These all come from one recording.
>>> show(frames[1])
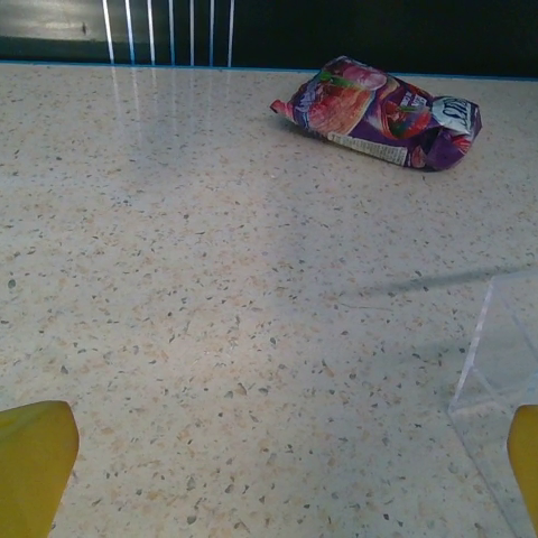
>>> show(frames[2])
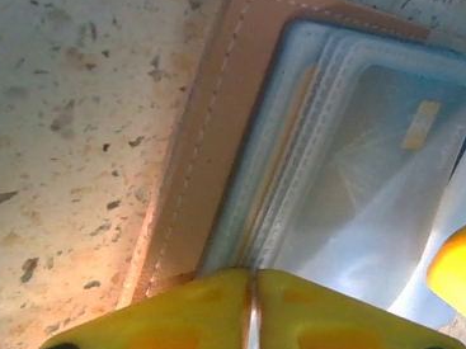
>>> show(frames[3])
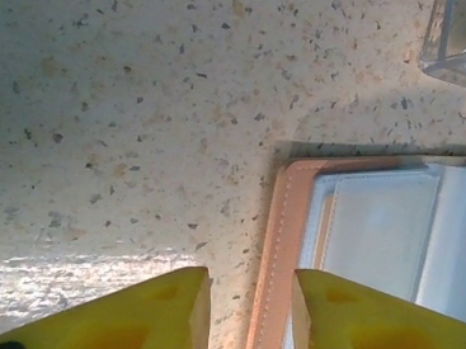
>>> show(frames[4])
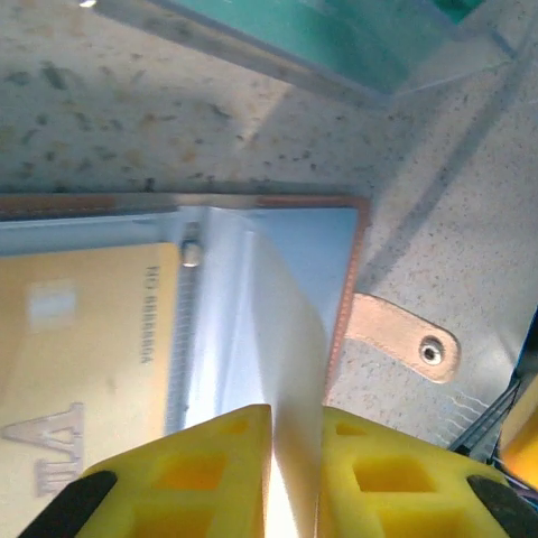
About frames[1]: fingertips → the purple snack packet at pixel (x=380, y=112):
25.8 centimeters.
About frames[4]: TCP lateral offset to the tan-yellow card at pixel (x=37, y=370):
Left 5.0 centimeters.
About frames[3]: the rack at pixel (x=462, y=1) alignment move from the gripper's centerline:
Right 7.7 centimeters and up 2.8 centimeters.
